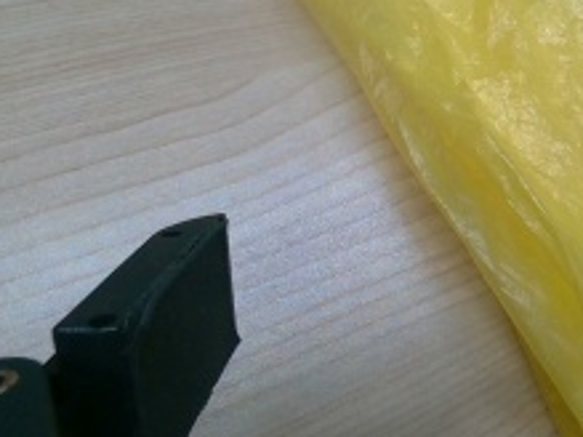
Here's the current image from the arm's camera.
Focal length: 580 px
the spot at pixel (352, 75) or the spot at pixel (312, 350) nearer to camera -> The spot at pixel (312, 350)
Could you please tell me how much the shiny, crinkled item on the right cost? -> Sorry, the photo can't show that.
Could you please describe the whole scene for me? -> A yellow, wrinkled plastic bag or sheet lies across the right side of a pale surface with wood grain. A black gripper finger reaches in from the lower left, and the surface between them is clear.
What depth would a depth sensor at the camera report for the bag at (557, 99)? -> 14.7 centimeters
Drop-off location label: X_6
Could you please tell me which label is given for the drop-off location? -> The drop-off location label is X_6.
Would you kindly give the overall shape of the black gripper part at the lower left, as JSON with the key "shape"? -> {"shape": "wedge-like block"}
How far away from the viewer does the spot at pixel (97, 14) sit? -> 17.5 centimeters
